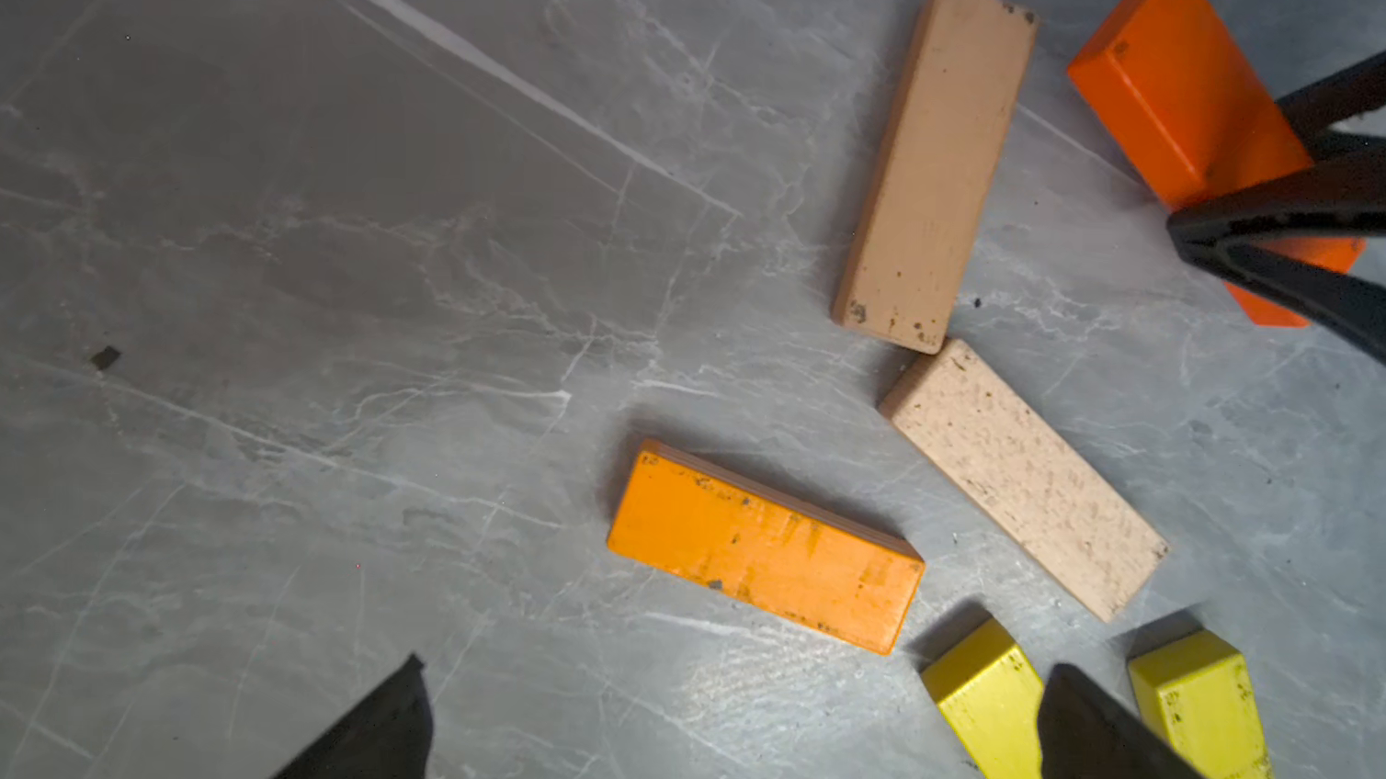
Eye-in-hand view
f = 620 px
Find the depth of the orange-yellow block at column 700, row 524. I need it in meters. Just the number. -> 0.168
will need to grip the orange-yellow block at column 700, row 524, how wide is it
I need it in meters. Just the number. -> 0.030
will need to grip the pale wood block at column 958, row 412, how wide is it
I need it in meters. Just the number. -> 0.029
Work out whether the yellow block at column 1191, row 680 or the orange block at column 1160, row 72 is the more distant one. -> yellow block
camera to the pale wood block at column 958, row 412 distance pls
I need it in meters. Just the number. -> 0.170
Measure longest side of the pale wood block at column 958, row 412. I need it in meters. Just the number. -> 0.090
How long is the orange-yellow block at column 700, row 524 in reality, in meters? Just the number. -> 0.085
